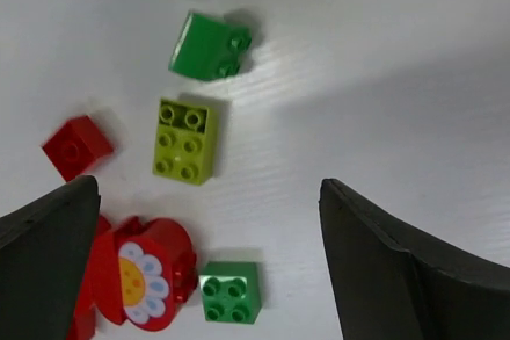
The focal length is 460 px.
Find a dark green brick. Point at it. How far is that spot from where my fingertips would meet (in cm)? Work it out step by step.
Where the fingertips would meet: pixel (206, 188), depth ≈ 14.9 cm
Dark green brick: pixel (211, 46), depth ≈ 22.7 cm
Forward = object depth − fingertip depth = 22.7 − 14.9 = 7.8 cm
Right of the fingertips ≈ -0.1 cm
Down from the fingertips ≈ -6.0 cm
Distance = √(forward² + right² + down²) = √(7.8² + (-0.1)² + (-6.0)²) = 9.8 cm
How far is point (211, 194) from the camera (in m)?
0.284
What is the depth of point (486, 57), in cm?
22.1
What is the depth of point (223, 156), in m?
0.277
